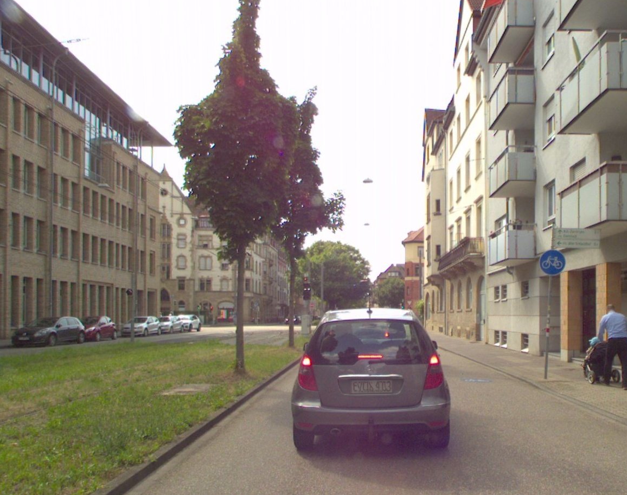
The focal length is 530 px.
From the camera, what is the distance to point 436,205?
4111 centimetres

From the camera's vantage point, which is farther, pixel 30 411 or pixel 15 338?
pixel 15 338

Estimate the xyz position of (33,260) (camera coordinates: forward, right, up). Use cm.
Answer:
(3357, -1650, -97)

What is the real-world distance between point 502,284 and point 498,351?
3.92 m

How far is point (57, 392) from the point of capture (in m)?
10.0

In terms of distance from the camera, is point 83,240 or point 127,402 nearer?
point 127,402

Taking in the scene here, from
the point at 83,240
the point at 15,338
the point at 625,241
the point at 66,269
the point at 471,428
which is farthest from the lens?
the point at 83,240

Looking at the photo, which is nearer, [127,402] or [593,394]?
[127,402]

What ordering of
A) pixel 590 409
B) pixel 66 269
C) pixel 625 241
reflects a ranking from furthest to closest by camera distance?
pixel 66 269 → pixel 625 241 → pixel 590 409

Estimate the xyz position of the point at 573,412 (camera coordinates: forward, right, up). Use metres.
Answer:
(7.75, 4.15, -2.57)

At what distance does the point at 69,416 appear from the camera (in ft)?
24.4

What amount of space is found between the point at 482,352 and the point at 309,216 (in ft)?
29.2

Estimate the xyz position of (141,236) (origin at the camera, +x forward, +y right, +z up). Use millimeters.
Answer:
(49047, -14956, 705)

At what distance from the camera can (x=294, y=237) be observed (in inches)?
888

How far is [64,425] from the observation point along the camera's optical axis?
6850 millimetres

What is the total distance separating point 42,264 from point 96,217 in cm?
761

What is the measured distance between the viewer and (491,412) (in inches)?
304

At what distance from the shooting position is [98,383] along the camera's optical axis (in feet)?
38.0

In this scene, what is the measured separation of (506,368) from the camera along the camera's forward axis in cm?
1405

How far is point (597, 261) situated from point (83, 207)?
35.9 m

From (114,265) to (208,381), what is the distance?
34.8 meters

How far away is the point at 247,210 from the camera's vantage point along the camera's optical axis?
12023mm

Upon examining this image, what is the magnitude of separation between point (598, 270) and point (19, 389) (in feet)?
45.4
